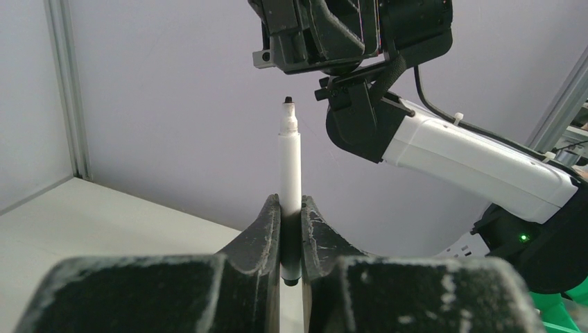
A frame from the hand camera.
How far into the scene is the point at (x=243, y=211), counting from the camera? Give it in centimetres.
78.5 centimetres
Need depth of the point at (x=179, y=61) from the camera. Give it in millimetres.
651 millimetres
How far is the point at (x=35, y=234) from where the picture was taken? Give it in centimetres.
60.7 centimetres
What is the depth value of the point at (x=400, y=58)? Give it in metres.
0.249 metres
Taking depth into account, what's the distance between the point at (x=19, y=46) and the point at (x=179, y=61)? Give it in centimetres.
31.1 centimetres
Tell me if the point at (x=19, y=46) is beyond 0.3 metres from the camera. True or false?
true
